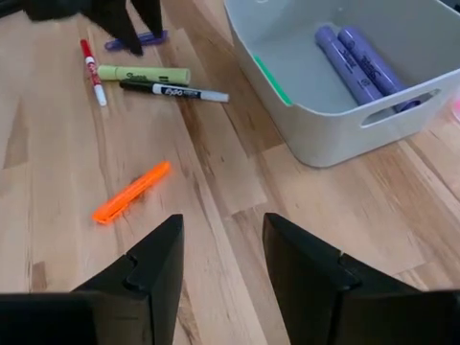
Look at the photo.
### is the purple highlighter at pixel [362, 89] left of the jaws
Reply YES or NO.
NO

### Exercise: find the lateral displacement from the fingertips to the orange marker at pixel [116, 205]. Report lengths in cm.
Around 8.5 centimetres to the left.

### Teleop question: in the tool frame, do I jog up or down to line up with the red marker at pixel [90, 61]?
For pointing at the red marker at pixel [90, 61], the required vertical shift in the gripper frame is up.

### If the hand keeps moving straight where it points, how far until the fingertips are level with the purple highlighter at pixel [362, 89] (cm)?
About 19.6 centimetres along the axis.

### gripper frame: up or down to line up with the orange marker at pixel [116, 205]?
You'd move down.

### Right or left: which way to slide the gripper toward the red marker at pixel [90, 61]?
Confirmed: left.

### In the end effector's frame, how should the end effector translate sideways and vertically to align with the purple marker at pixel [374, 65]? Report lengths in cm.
The gripper should go 15.8 centimetres to the right and 4.8 centimetres up.

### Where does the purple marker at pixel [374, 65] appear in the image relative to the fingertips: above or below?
In the image, the purple marker at pixel [374, 65] is above the fingertips.

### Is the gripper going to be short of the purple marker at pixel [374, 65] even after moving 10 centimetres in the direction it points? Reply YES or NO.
YES

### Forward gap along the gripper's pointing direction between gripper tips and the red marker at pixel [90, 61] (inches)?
Still 13.1 inches.

